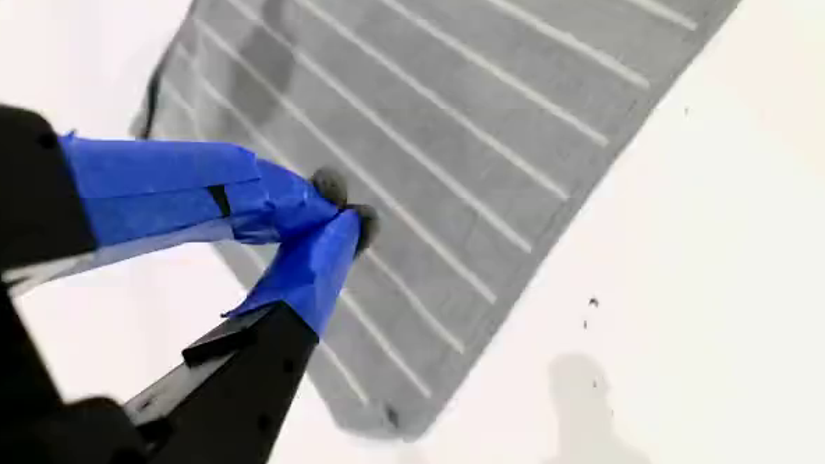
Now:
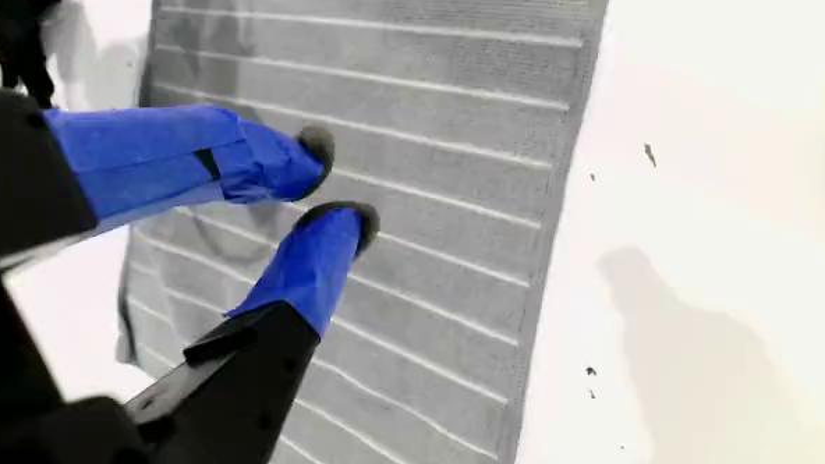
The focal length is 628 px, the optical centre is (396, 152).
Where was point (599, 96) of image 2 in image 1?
[729, 31]
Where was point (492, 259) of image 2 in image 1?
[538, 162]
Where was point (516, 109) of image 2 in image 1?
[631, 19]
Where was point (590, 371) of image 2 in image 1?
[592, 302]
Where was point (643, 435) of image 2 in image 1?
[621, 378]
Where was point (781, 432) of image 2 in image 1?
[770, 424]
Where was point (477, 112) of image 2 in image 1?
[587, 10]
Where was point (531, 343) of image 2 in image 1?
[544, 254]
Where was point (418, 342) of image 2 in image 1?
[428, 217]
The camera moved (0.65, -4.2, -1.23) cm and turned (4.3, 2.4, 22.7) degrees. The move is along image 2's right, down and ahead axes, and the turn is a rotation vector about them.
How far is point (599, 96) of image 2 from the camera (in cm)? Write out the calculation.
Match in image 1: (729, 31)
Lens distortion: small
Without the rotation = (729, 31) rotated by (-4.3, -2.4, -22.7) degrees = (631, -29)
Parallax in y = -29 - 96 = -125 px
Pixels from centre = -29 - 152 = -181 px
Depth = (focal length * move down - pixels from centre * move ahead) / parallax = (628 * (-4.2) - (-181) * (-1.23)) / (-125) = (-2637.6 - 222.63) / (-125) = -2860.23 / (-125) = 22.9 cm
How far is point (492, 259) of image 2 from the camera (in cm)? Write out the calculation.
Match in image 1: (538, 162)
Lens distortion: small
Without the rotation = (538, 162) rotated by (-4.3, -2.4, -22.7) degrees = (513, 158)
Parallax in y = 158 - 259 = -101 px
Pixels from centre = 158 - 152 = 6 px
Depth = (focal length * move down - pixels from centre * move ahead) / parallax = (628 * (-4.2) - 6 * (-1.23)) / (-101) = (-2637.6 - (-7.38)) / (-101) = -2630.22 / (-101) = 26.0 cm
